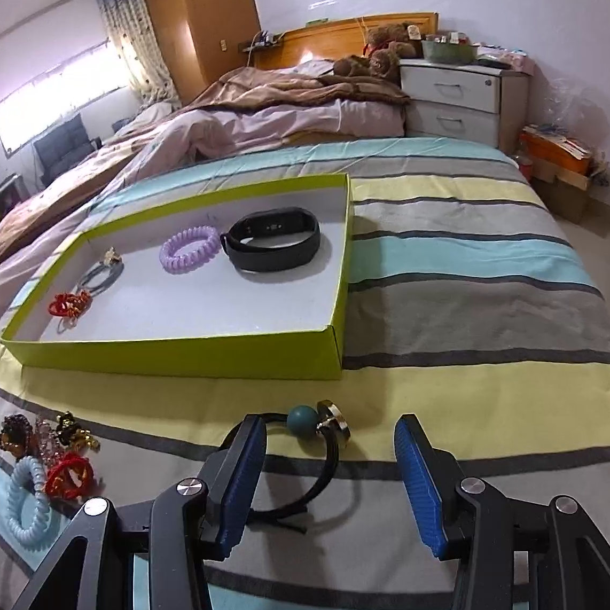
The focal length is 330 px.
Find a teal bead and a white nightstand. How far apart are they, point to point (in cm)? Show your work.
Teal bead: pixel (302, 422), depth ≈ 12.6 cm
White nightstand: pixel (462, 101), depth ≈ 84.0 cm
Difference across the image ≈ 97.8 cm
Depth difference = 84.0 - 12.6 = 71.4 cm
Total distance = sqrt(difference across the image^2 + depth difference^2) = sqrt(97.8^2 + 71.4^2) = 121.1 cm
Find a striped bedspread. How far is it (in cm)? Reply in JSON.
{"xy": [477, 326], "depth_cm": 15.1}
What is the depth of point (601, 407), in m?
0.11
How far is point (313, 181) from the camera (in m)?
0.22
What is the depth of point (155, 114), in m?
1.85
